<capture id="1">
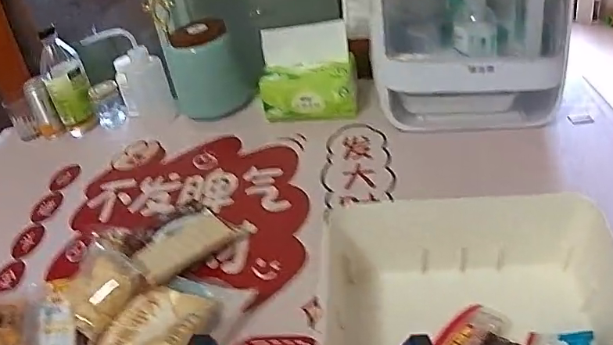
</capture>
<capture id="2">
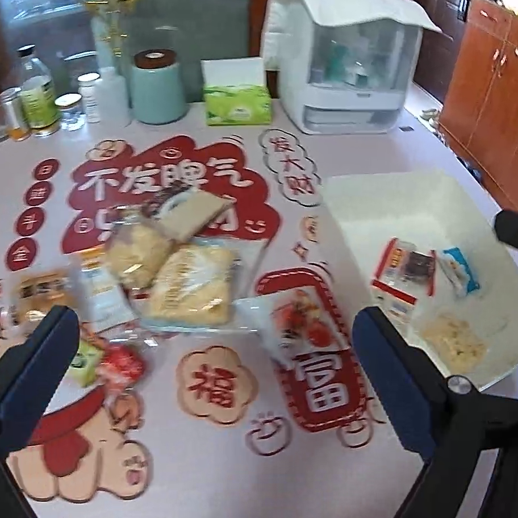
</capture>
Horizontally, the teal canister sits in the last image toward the left.
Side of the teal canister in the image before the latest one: left.
